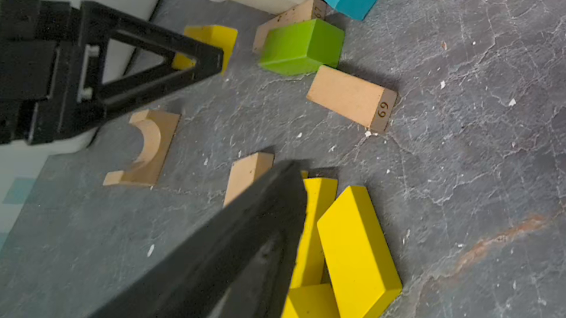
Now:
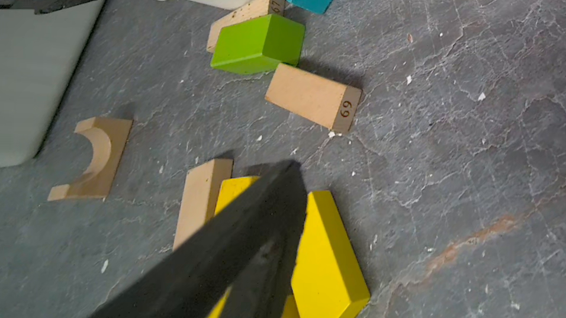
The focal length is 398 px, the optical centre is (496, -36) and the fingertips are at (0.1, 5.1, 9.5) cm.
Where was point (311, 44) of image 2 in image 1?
[350, 49]
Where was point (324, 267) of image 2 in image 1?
[360, 257]
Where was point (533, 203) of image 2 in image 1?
[560, 204]
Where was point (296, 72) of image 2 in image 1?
[336, 74]
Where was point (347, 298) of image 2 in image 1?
[381, 287]
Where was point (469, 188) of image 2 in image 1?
[499, 188]
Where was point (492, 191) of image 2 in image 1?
[521, 192]
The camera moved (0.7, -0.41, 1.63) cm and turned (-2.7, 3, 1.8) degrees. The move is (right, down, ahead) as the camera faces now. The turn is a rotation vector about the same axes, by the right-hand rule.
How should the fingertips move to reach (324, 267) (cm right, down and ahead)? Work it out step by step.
Match in image 1: (360, 257)
Lens distortion: small
With the camera's turn undone = (360, 257) rotated by (2.7, -3, -1.8) degrees = (350, 238)
Shift in y = 238 - 267 = -29 px
Pixels from centre = 238 - (-36) = 274 px
Depth = (focal length * move down - pixels from centre * move ahead) / shift = (398 * (-0.41) - 274 * 1.63) / (-29) = (-163.18 - 446.62) / (-29) = -609.8 / (-29) = 21.0 cm
Right of the camera ~ -9.1 cm
Down from the camera ~ 15.0 cm
From the fingertips = (right, down, depth) - fingertips = (-9.1, 15.0, 21.0) - (0.1, 5.1, 9.5) = (-9.2, 9.9, 11.5) cm
Would the fingertips close on that exact spot? no
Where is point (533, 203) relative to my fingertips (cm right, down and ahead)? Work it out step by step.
Match in image 1: (560, 204)
Lens distortion: small
With the camera's turn undone = (560, 204) rotated by (2.7, -3, -1.8) degrees = (544, 176)
Shift in y = 176 - 203 = -27 px
Pixels from centre = 176 - (-36) = 212 px
Depth = (focal length * move down - pixels from centre * move ahead) / shift = (398 * (-0.41) - 212 * 1.63) / (-27) = (-163.18 - 345.56) / (-27) = -508.74 / (-27) = 18.8 cm
Right of the camera ~ 1.7 cm
Down from the camera ~ 10.5 cm
From the fingertips = (right, down, depth) - fingertips = (1.7, 10.5, 18.8) - (0.1, 5.1, 9.5) = (1.6, 5.4, 9.3) cm
Would the fingertips close on that exact spot? no
